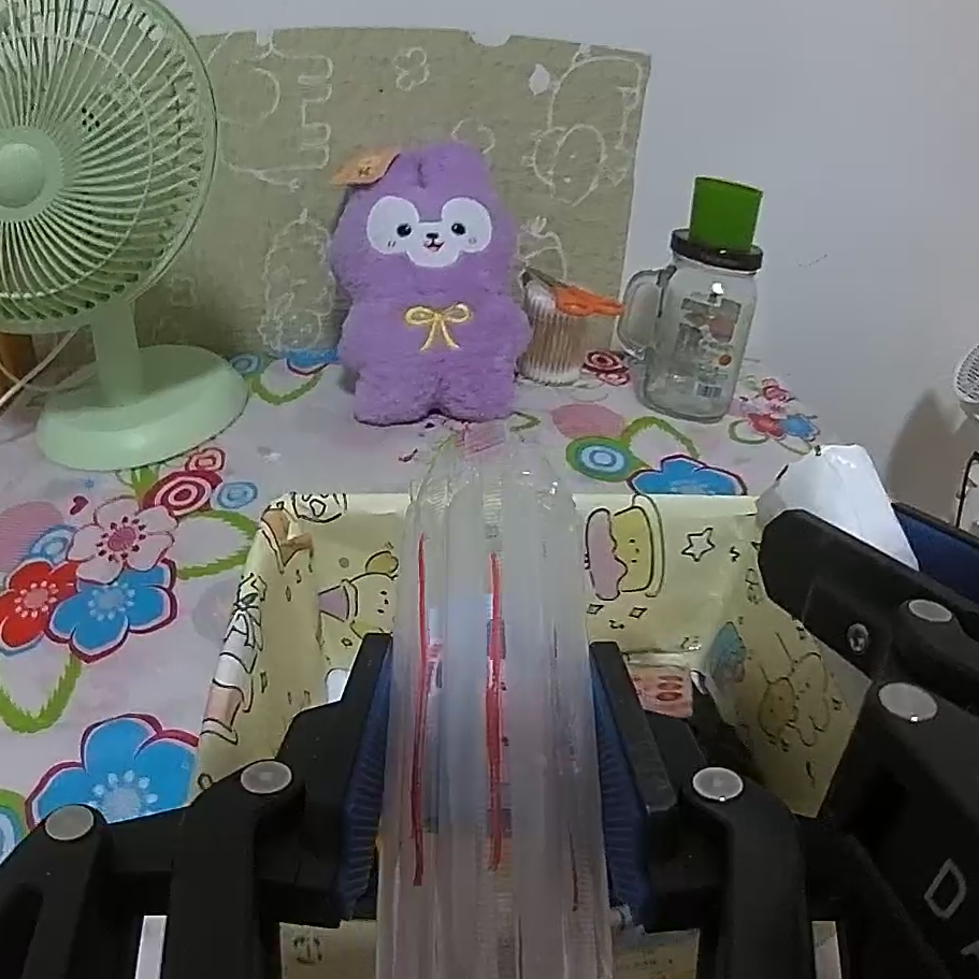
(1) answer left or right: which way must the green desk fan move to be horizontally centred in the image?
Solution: right
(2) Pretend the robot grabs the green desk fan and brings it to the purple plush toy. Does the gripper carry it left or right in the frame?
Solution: right
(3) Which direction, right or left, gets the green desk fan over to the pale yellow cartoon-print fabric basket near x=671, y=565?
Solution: right
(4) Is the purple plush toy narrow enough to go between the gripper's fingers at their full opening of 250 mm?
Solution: yes
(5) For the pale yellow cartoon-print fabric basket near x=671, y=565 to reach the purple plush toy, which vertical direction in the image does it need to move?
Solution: up
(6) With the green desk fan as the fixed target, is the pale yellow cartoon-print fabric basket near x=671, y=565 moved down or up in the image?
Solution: up
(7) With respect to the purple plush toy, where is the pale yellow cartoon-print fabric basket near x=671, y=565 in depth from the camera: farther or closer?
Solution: closer
